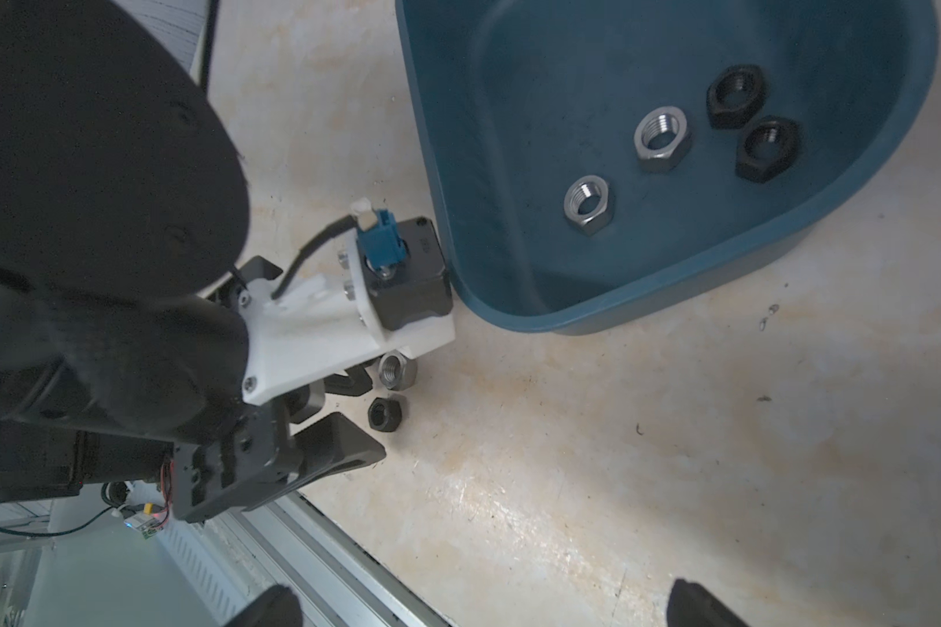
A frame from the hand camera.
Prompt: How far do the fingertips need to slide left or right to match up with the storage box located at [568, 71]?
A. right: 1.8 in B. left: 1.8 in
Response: A

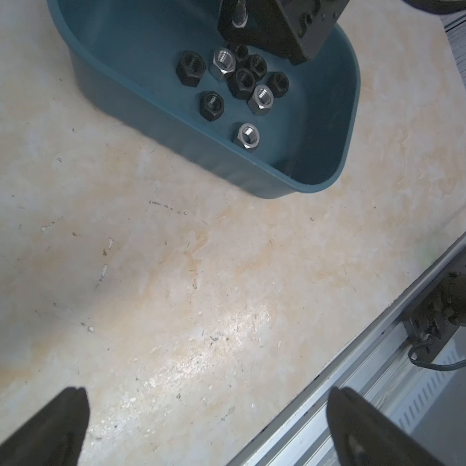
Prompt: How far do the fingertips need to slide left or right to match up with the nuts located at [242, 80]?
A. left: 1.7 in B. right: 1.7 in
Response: B

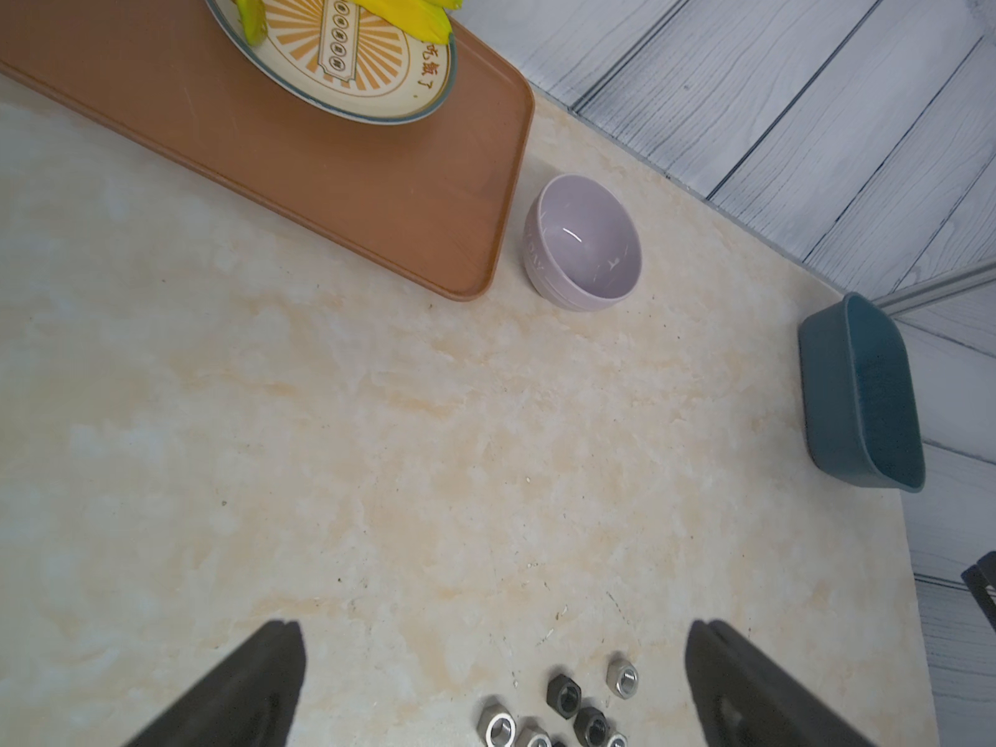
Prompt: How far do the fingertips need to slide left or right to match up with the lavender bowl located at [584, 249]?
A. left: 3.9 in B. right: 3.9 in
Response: B

